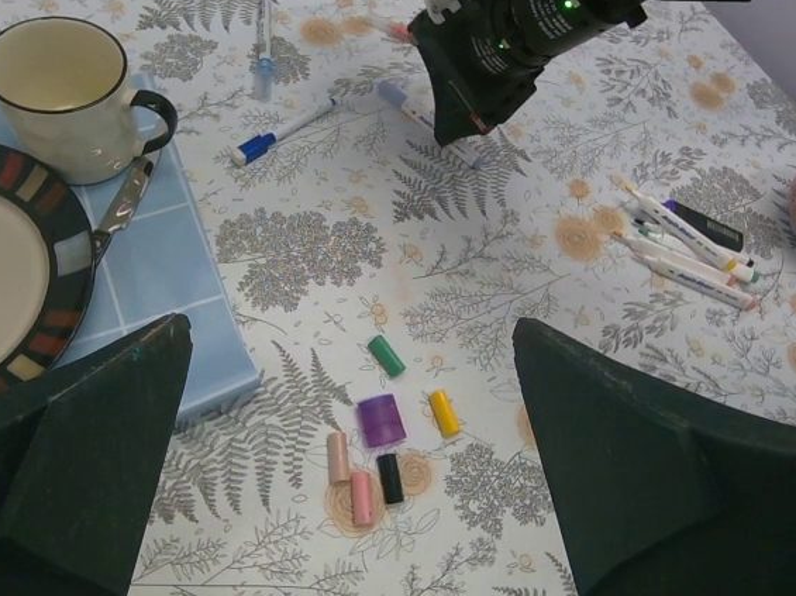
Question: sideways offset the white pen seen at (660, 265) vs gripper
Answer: Around 26.2 centimetres right.

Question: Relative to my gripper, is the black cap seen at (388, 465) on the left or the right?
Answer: The answer is right.

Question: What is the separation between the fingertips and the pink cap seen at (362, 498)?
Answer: 23.4 centimetres in a straight line.

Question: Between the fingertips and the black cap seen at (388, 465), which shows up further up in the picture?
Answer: In the picture, the fingertips appear further up.

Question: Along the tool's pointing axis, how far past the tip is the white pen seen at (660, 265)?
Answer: That'd be 22.1 centimetres.

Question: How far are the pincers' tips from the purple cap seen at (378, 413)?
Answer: Roughly 23.2 centimetres.

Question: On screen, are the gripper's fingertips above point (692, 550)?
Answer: Yes.

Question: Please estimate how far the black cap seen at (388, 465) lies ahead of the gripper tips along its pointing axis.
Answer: About 4.7 centimetres.

